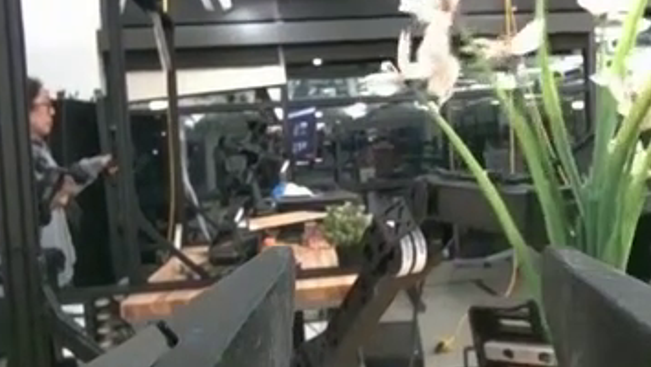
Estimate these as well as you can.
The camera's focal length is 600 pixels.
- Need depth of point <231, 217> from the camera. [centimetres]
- 185.1 cm
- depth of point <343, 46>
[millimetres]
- 5038 mm
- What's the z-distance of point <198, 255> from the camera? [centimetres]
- 230.2 cm
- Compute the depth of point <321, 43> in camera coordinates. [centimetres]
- 504.3 cm
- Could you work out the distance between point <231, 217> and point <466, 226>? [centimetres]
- 139.7 cm
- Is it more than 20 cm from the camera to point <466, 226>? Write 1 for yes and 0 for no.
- 1
